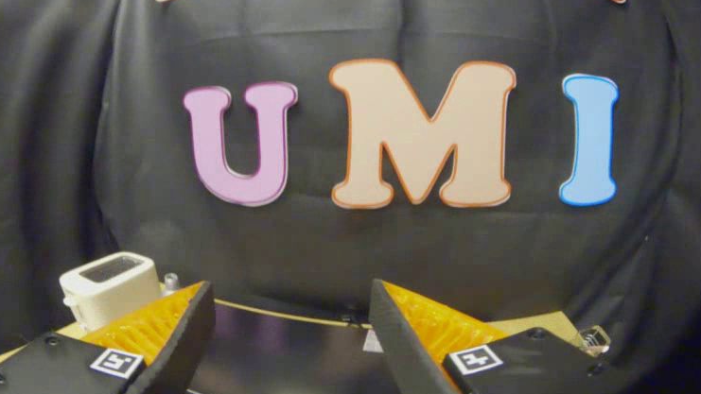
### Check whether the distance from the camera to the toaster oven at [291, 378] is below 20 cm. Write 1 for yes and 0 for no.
0

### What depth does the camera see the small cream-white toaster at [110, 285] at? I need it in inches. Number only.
16

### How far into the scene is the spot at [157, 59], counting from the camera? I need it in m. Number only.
0.61

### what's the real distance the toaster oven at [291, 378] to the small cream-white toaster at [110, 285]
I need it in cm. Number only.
37

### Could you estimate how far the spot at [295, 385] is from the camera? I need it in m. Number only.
0.42

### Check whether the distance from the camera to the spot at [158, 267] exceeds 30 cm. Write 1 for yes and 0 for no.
1

